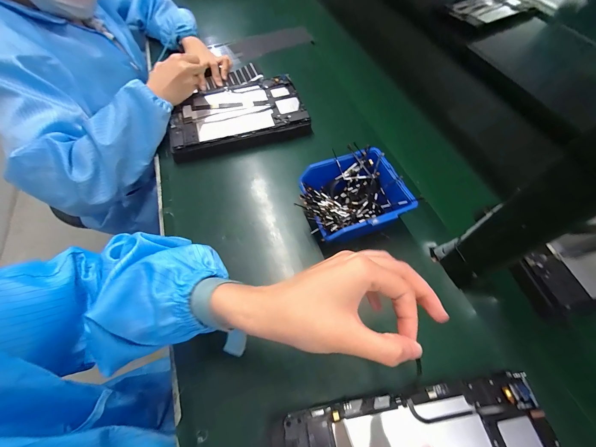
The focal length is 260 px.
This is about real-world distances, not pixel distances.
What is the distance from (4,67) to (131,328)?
46.1 centimetres

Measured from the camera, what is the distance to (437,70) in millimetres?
1074

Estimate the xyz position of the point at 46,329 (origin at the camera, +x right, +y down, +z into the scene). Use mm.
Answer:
(-196, 83, 206)

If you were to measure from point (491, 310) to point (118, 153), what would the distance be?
1.906 ft

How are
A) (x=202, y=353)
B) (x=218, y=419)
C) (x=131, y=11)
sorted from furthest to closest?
1. (x=131, y=11)
2. (x=202, y=353)
3. (x=218, y=419)

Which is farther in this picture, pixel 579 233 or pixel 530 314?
pixel 579 233

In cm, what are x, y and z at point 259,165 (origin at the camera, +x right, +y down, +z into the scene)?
(-6.6, -9.9, 45.0)

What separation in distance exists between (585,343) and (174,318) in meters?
0.629

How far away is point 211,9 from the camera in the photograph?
2.917 ft

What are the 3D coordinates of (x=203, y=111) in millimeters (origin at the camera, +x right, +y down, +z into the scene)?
(-173, -205, 483)

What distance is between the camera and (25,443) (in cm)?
16.7

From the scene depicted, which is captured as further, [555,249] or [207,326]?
[555,249]

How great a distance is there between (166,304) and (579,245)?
19.26 inches

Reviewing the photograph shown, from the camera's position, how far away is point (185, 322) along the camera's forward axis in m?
0.213

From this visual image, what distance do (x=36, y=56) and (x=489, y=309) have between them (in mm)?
740

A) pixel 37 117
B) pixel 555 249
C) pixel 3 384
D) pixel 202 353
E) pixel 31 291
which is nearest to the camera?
pixel 3 384

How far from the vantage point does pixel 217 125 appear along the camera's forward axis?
487 mm

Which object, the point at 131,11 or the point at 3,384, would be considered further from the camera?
the point at 131,11

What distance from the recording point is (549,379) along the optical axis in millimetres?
426

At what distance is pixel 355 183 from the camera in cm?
39.4

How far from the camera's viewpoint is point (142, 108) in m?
0.428

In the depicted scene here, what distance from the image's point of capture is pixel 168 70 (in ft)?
1.480

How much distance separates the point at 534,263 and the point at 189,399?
437mm
